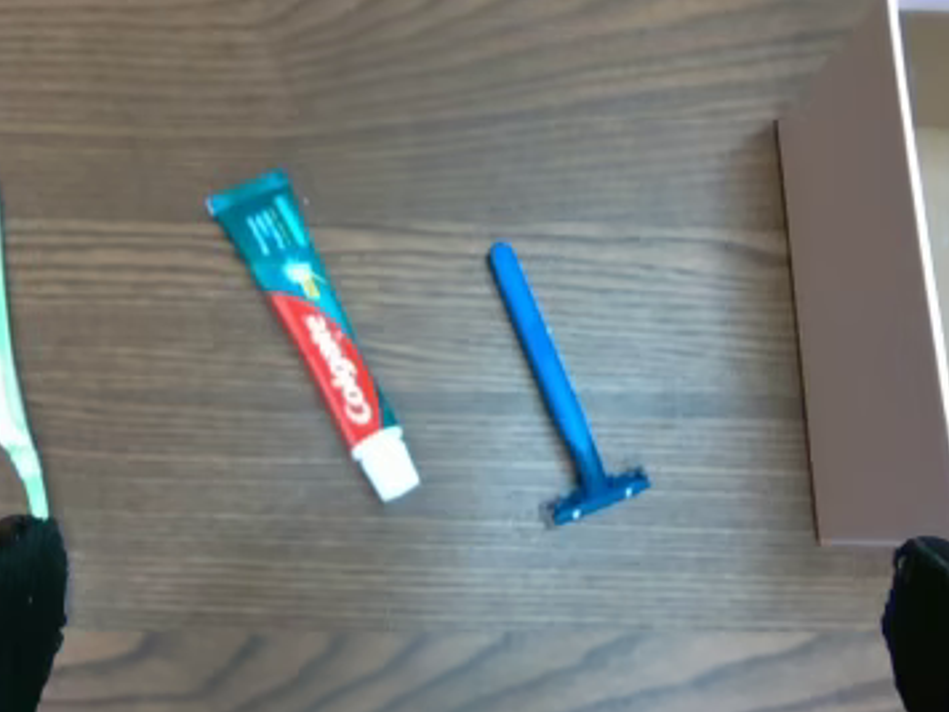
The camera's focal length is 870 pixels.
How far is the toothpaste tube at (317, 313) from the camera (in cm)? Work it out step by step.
True size ≈ 14.4 cm
Endpoints: (241, 184), (417, 483)
Size in the image = √((417 − 241)² + (483 − 184)²) = 347 px
Depth = focal length × true size / size in the image = 870 × 14.4 / 347 = 36.1 cm
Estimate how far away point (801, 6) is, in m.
0.41
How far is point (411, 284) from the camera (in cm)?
36.3
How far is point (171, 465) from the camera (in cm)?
33.6
